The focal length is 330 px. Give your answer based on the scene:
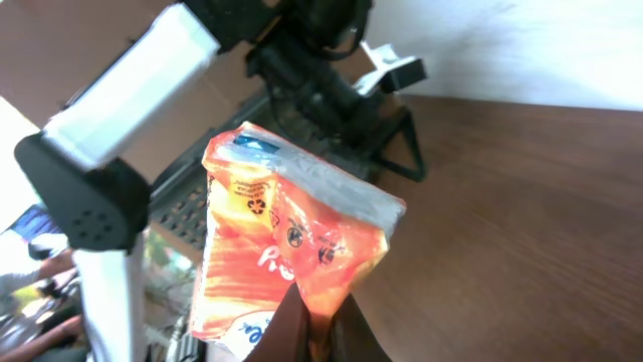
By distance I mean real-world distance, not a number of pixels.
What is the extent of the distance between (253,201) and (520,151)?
501 millimetres

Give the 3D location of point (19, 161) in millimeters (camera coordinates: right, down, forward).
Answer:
(-266, -16, 287)

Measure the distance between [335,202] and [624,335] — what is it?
1.063 ft

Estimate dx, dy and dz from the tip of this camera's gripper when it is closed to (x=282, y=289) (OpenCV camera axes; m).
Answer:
(-0.012, 0.002, 0.015)

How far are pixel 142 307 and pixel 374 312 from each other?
301 millimetres

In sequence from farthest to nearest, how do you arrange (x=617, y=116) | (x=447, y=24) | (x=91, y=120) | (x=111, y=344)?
(x=447, y=24) > (x=617, y=116) > (x=111, y=344) > (x=91, y=120)

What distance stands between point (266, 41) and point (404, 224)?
34.9 centimetres

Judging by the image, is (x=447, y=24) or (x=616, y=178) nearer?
(x=616, y=178)

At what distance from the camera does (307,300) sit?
74 mm

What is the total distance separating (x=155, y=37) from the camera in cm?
28.5

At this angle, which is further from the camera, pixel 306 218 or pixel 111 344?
pixel 111 344

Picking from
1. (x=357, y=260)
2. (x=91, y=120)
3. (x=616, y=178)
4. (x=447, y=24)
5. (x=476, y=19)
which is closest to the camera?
(x=357, y=260)

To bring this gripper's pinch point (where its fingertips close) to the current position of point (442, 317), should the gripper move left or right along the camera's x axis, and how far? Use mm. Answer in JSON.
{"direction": "right", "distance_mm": 140}

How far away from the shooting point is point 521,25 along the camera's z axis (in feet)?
1.539

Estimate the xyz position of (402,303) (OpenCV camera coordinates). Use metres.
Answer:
(0.107, 0.157, 0.413)

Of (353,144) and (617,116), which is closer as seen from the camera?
(353,144)

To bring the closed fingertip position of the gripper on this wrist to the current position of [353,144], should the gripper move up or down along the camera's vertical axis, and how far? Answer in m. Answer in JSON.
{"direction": "up", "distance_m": 0.070}

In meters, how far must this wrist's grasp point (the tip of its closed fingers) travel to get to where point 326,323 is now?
0.022

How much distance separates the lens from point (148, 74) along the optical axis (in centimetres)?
29.6

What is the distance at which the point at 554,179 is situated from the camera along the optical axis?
406mm

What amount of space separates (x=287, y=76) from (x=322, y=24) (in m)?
0.059

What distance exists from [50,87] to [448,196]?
0.882 m

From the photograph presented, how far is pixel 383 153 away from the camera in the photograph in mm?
326

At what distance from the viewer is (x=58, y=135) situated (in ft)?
0.979

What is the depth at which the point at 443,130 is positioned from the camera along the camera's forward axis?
656 mm

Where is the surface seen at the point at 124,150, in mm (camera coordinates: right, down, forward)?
(-197, -30, 328)

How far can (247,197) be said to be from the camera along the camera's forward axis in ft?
0.301
